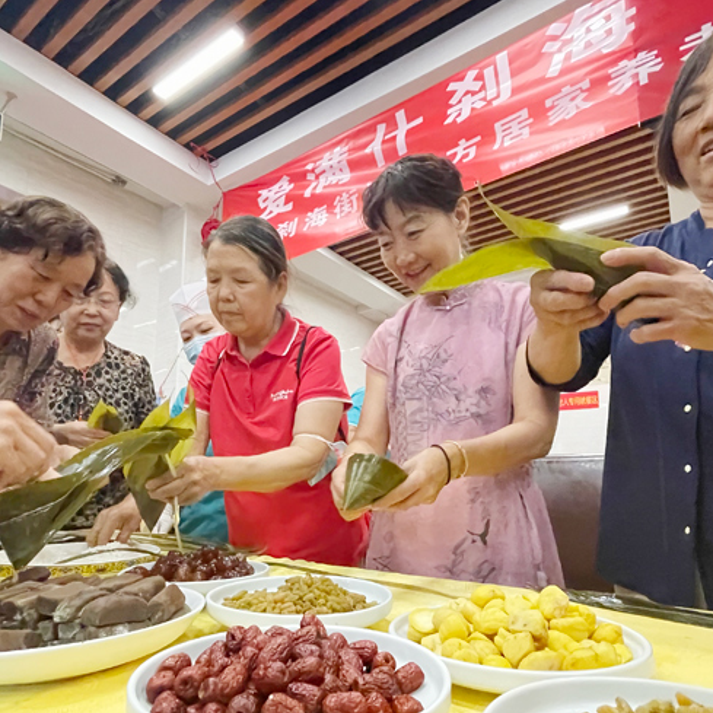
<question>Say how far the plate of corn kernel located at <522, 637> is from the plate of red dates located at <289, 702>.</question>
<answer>~21.9 cm</answer>
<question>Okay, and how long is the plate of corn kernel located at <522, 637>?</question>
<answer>I'd say 23.2 cm.</answer>
